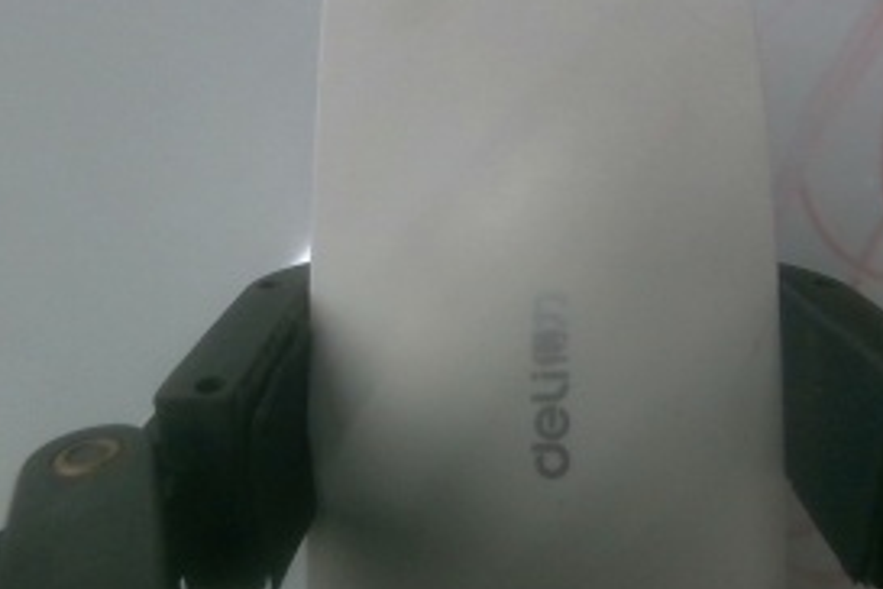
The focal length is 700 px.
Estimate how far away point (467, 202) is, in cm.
9.0
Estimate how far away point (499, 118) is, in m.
0.092
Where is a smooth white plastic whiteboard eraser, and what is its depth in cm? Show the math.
Position in the image: (545, 402)
Endpoints: (312, 291), (774, 291)
Size in pixels = 774 - 312 = 462 px
Physical size: about 5.9 cm
Depth = focal length * physical size / size in pixels = 700 * 5.9 / 462 = 8.9 cm
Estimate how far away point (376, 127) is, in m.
0.092
